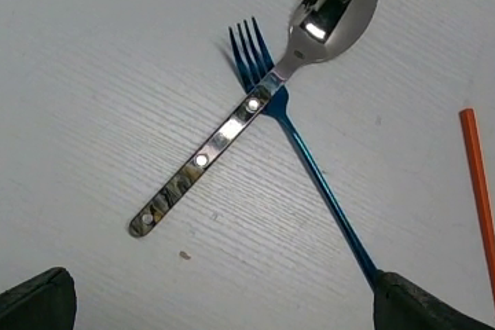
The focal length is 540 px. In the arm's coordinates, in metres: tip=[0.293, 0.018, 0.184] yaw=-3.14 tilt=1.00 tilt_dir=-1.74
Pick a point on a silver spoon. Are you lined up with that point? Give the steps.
Silver spoon: pixel (336, 13)
Spot straight below the gripper: (160, 275)
Offset right in the image ≈ 0.100 m
Offset up in the image ≈ 0.159 m
Image right, in the arm's axes = (cos(yaw), sin(yaw)) = (cos(-3.14), sin(-3.14)) = (-1.000, -0.002)
Image up, in the arm's axes = (-sin(yaw), cos(yaw)) = (0.002, -1.000)
Move = offset right × image right + offset up × image up = 0.100 × (-1.000, -0.002) + 0.159 × (0.002, -1.000) = (-0.100, -0.159) m
New position = tip + move = (0.293, 0.018) + (-0.100, -0.159) = (0.193, -0.141) m
Length of the move = √((-0.100)² + (-0.159)²) = 0.188 m
Lined up (within 0.02 m)? 0.188 ≥ 0.02, so no
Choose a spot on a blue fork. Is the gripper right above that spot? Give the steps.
Blue fork: pixel (256, 61)
Spot straight below the gripper: (160, 275)
Offset right in the image ≈ 0.055 m
Offset up in the image ≈ 0.132 m
Image right, in the arm's axes = (cos(yaw), sin(yaw)) = (cos(-3.14), sin(-3.14)) = (-1.000, -0.002)
Image up, in the arm's axes = (-sin(yaw), cos(yaw)) = (0.002, -1.000)
Move = offset right × image right + offset up × image up = 0.055 × (-1.000, -0.002) + 0.132 × (0.002, -1.000) = (-0.055, -0.132) m
New position = tip + move = (0.293, 0.018) + (-0.055, -0.132) = (0.238, -0.114) m
Length of the move = √((-0.055)² + (-0.132)²) = 0.143 m
Lined up (within 0.02 m)? 0.143 ≥ 0.02, so no
